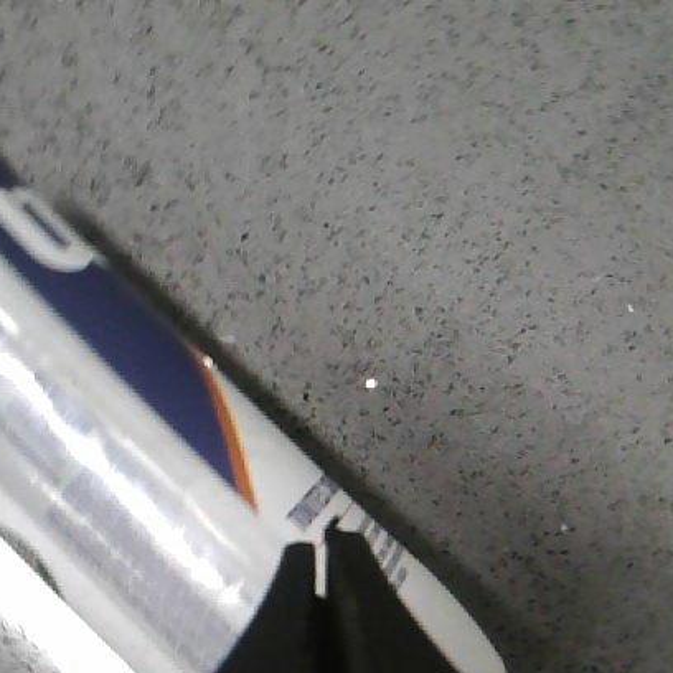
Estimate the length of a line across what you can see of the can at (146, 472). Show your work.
Real size ≈ 7.0 cm
Opposite edges: (44, 577), (232, 385)
Size in the image = √((232 − 44)² + (577 − 385)²) = 269 px
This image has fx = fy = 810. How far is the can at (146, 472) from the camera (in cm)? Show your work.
Distance = focal length × real size ÷ size in the image = 810 × 7.0 ÷ 269 = 21.1 cm
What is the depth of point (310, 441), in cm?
27.7
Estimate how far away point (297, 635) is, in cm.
8.6
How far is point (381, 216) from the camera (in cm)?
29.6
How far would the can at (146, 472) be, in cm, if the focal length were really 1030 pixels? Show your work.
Distance = focal length × real size ÷ size in the image = 1030 × 7.0 ÷ 269 = 26.8 cm
